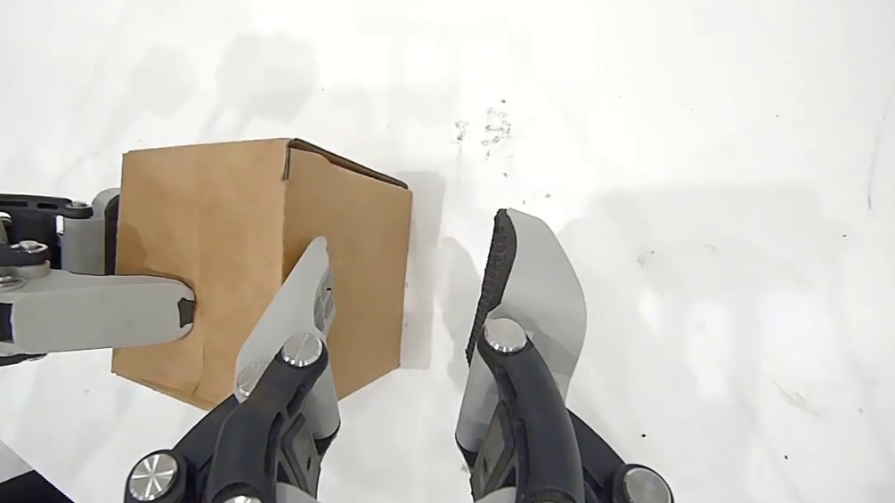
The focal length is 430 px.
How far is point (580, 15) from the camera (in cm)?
16.4
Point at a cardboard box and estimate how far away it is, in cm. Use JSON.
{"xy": [220, 218], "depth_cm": 13.4}
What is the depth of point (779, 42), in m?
0.134
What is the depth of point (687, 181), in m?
0.146
